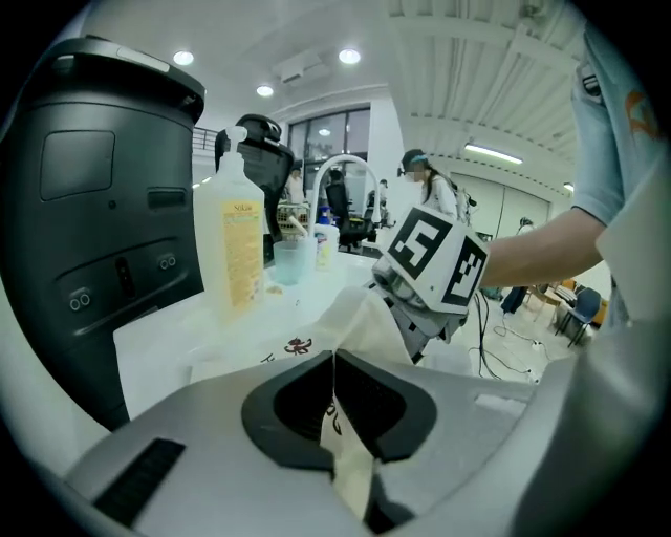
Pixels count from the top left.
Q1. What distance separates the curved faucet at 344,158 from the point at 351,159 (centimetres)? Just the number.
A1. 2.2

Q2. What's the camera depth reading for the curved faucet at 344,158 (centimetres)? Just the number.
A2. 38.2

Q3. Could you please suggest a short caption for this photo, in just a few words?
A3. Robot gripper holding pale printed fabric

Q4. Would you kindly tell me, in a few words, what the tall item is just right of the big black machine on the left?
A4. A pump bottle with a yellow label

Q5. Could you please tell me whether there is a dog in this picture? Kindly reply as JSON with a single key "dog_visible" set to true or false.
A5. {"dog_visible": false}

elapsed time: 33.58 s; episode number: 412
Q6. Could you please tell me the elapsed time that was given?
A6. The elapsed time given is 33.58 s.

